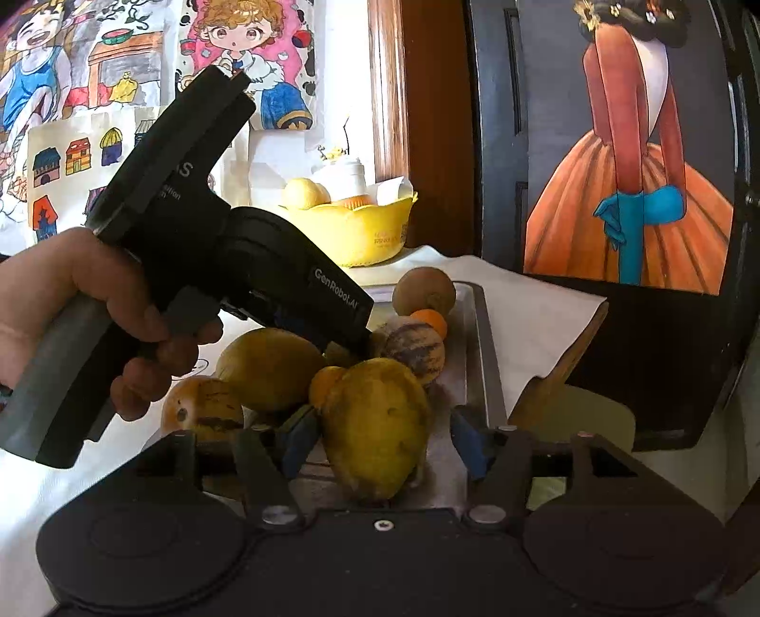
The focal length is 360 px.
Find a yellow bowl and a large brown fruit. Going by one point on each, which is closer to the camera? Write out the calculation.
Yellow bowl: pixel (368, 234), depth ~ 47.3 cm
Large brown fruit: pixel (423, 288), depth ~ 29.1 cm
Comparison: 29.1 < 47.3
Closer: large brown fruit
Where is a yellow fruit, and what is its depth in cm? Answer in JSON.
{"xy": [381, 461], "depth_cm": 11.7}
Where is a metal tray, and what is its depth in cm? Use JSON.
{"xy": [470, 382], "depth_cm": 22.2}
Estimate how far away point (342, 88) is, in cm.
55.8
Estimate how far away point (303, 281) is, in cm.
13.8
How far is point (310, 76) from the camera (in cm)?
51.2
